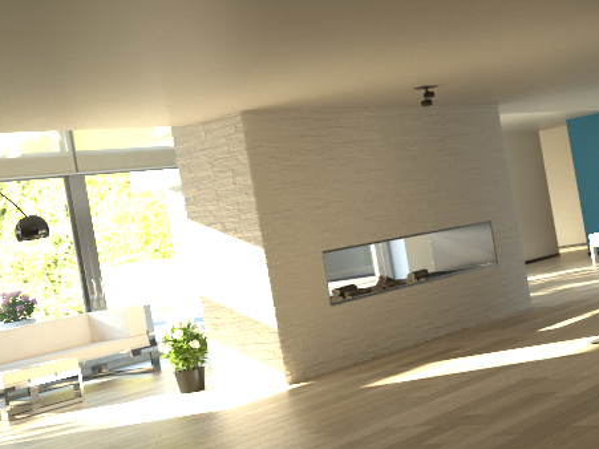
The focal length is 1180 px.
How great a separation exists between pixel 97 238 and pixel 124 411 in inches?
171

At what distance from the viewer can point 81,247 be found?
12.3 meters

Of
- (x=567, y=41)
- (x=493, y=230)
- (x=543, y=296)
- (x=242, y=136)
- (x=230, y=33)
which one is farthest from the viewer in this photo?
(x=543, y=296)

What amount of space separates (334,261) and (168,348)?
732 cm

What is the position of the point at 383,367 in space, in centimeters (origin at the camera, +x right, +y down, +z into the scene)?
(60, 102, 836)

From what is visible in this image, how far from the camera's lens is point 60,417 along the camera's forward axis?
8678mm

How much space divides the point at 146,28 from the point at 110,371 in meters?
7.22

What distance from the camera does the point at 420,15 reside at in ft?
18.6

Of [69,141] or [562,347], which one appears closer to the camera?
[562,347]

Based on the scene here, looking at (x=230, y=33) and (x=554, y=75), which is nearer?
(x=230, y=33)

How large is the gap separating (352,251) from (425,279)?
19.8 ft

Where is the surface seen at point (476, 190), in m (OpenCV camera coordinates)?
(1.60, -0.31, 10.66)

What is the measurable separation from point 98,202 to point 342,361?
4701mm

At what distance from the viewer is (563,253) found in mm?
21213

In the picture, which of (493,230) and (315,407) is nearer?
(315,407)

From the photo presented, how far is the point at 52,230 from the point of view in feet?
39.5

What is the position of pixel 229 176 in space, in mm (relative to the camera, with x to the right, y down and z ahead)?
(-501, -345, 8400)

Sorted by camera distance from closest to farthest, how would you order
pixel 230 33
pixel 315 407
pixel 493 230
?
pixel 230 33
pixel 315 407
pixel 493 230

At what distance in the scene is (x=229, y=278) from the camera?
8.48 meters

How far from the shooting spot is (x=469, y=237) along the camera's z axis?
35.9 ft

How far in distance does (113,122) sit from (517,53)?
2.68 metres

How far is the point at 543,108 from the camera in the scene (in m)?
12.6

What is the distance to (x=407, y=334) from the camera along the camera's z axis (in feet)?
31.1
